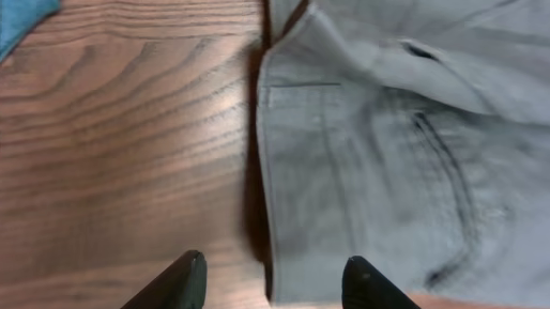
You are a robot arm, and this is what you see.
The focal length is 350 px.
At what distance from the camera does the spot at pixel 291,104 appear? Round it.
Estimated at 21 cm.
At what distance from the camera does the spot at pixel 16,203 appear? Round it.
Estimated at 18 cm.
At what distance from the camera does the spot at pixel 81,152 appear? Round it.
Estimated at 19 cm.
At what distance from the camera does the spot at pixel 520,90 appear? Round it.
Estimated at 22 cm.
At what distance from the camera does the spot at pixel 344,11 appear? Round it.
Estimated at 21 cm.
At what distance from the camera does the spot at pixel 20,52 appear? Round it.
Estimated at 18 cm.
